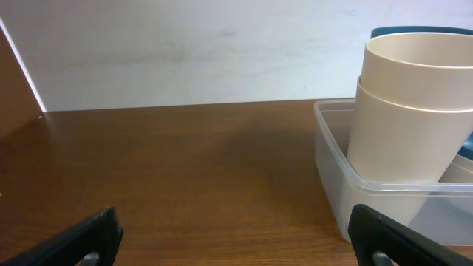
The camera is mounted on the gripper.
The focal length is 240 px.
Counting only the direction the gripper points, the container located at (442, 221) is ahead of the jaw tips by 9.9 centimeters.
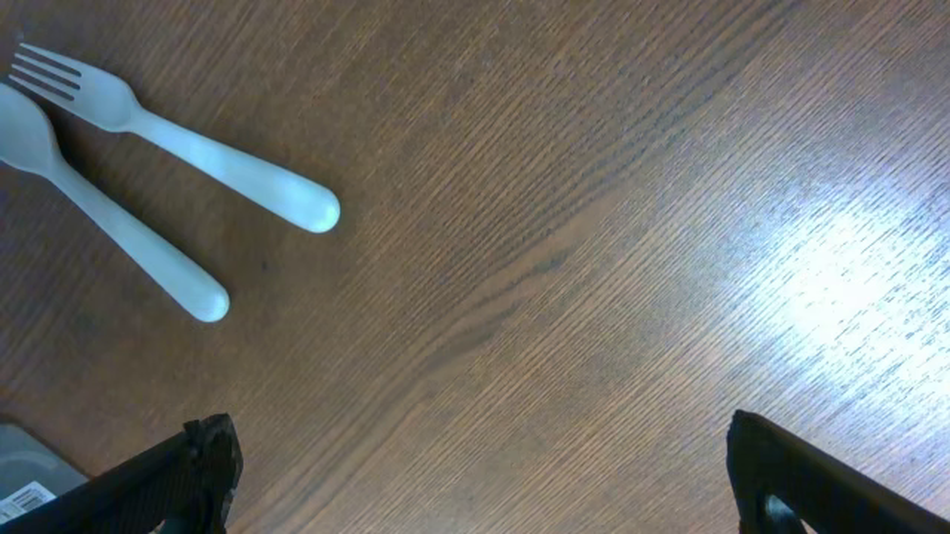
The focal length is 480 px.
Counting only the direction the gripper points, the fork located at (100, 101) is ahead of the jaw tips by 16.2 centimeters.
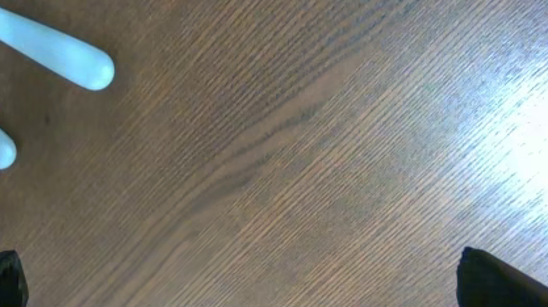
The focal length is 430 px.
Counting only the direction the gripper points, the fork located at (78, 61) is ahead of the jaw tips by 14.3 centimeters.
